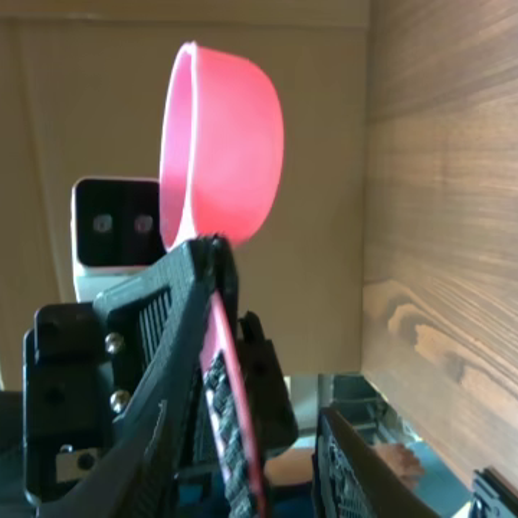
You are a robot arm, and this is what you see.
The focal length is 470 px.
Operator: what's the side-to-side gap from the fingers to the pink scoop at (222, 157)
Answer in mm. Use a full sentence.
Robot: Seen from the wrist camera, the pink scoop at (222, 157) is offset from the fingertips by 7 mm to the left.
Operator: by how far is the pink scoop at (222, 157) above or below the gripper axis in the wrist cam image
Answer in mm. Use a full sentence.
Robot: In the end effector frame, the vertical misalignment between the approach axis and the pink scoop at (222, 157) is 39 mm up.
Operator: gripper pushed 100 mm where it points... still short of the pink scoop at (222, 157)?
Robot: No.
